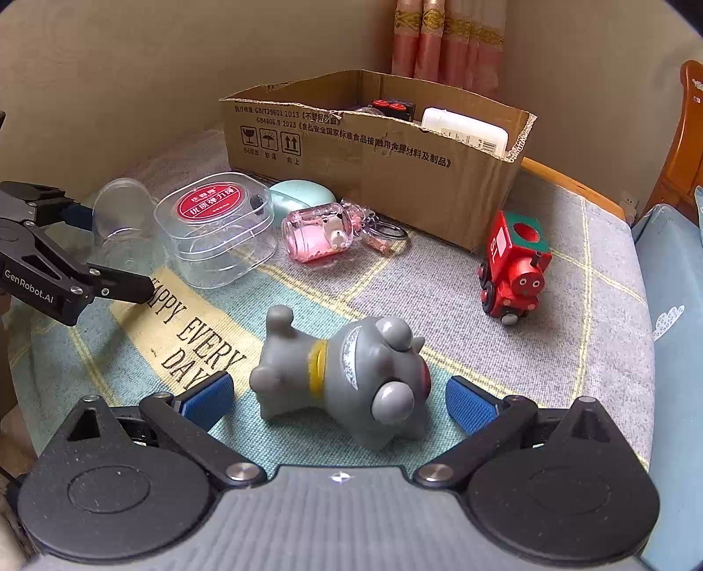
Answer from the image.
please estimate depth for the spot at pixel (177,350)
The range from the camera to the spot at pixel (177,350) is 164mm.
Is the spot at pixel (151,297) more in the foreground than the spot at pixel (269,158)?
yes
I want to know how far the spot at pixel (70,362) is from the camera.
The distance from the camera to the spot at pixel (70,362) is 151mm.
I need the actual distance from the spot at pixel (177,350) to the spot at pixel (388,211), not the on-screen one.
In the real scene, the spot at pixel (177,350) and the spot at pixel (388,211) are separated by 172mm, point to point.
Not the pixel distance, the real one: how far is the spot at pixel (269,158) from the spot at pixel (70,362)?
The spot at pixel (70,362) lies at a distance from the spot at pixel (269,158) of about 226mm.
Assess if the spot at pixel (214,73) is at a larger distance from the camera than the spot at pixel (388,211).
yes
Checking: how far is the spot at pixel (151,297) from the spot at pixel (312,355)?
The segment joining the spot at pixel (151,297) and the spot at pixel (312,355) has a length of 135mm.
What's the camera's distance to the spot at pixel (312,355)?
Measured from the camera, the spot at pixel (312,355) is 120mm away.
